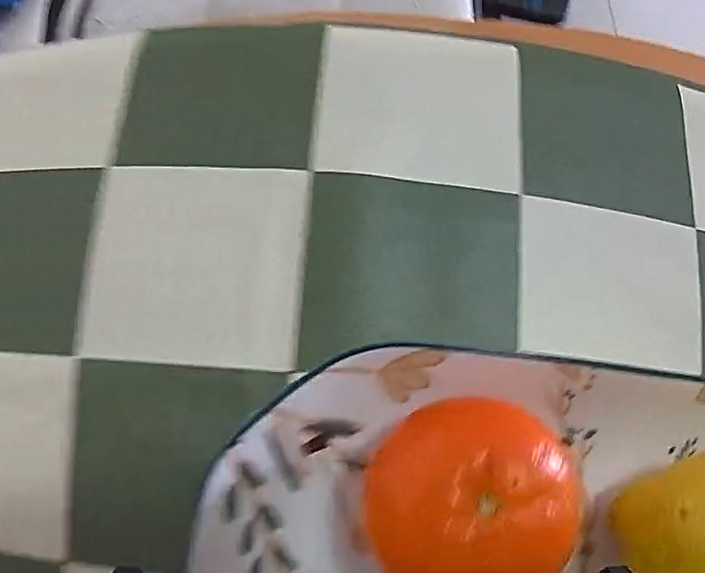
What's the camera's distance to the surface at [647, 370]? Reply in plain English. Its depth is about 7.1 inches.
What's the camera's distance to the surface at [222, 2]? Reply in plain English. Its depth is about 23.0 inches.
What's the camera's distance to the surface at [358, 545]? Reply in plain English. Its depth is about 7.1 inches.
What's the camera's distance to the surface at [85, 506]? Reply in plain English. Its depth is about 7.4 inches.
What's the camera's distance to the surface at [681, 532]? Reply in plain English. Its depth is about 5.7 inches.
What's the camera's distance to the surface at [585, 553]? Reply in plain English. Its depth is about 7.2 inches.
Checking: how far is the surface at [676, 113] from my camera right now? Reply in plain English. That's 9.4 inches.
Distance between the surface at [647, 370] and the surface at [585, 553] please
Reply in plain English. Straight line: 2.6 inches.
